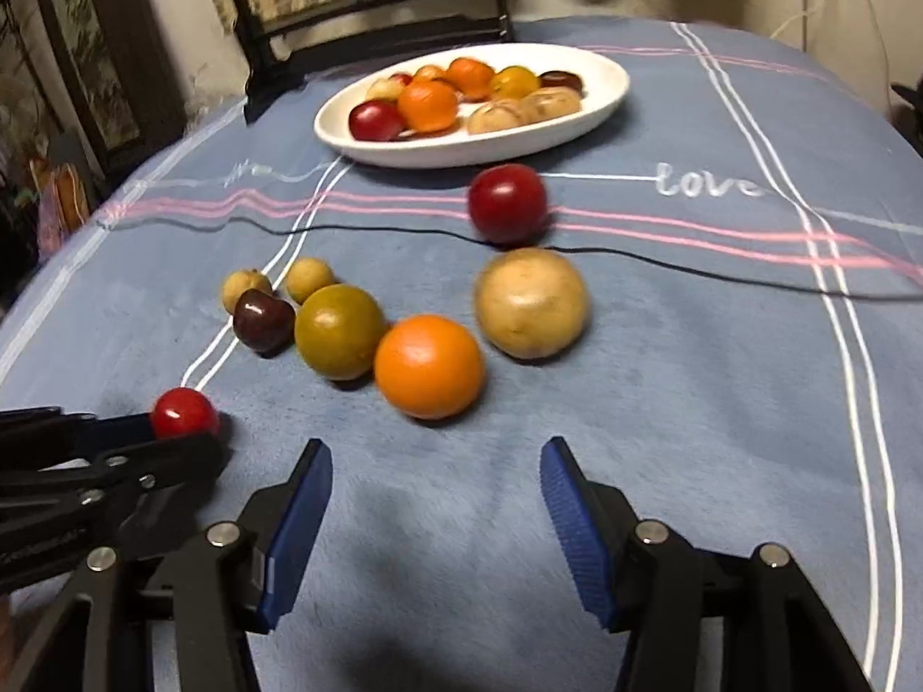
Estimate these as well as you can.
How distant is the dark red fruit at (506, 196) from the tan fruit at (534, 303)? No need to be exact. -> 7 cm
Ignore everything else; how wide is the orange at (430, 364)? No need to be exact. -> 4 cm
From the camera, how far is the dark red fruit at (506, 196)? No need to be exact. -> 20 cm
So which is further, the white plate at (605, 79) or the tan fruit at (534, 303)? -> the white plate
Tell me if the tan fruit at (534, 303) is wider than 5.8 cm. -> nope
